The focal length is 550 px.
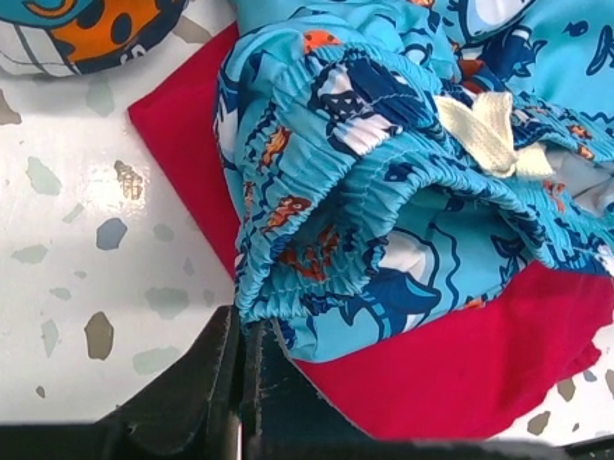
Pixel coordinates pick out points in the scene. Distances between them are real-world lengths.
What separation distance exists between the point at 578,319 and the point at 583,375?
0.058 metres

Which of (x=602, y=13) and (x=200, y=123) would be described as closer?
(x=200, y=123)

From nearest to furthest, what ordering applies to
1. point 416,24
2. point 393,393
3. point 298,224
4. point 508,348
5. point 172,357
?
point 298,224, point 416,24, point 172,357, point 393,393, point 508,348

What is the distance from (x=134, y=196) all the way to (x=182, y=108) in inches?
1.82

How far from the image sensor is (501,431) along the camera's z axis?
30.3 centimetres

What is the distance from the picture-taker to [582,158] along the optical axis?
0.243m

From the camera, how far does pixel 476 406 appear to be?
0.958ft

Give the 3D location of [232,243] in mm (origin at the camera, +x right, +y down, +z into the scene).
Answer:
(-35, 7, 252)

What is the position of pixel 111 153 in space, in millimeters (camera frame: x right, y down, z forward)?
(-90, -35, 245)

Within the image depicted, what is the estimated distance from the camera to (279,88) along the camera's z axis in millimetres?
154

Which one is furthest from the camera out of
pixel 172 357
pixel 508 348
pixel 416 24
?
pixel 508 348

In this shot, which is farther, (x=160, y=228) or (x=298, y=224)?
(x=160, y=228)

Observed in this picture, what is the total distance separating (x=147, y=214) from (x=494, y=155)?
151mm

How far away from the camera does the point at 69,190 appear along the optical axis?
0.236 metres

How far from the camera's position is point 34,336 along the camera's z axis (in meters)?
0.223

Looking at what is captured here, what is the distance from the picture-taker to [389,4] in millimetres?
230

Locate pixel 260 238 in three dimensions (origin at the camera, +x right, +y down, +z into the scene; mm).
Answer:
(-12, 2, 136)

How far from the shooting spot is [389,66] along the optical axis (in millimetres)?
160

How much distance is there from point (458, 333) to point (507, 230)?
8.2 cm

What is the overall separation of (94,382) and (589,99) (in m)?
0.287

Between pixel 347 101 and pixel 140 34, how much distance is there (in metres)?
0.119

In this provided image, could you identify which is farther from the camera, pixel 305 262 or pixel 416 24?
pixel 416 24

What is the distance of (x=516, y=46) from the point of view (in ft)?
0.891
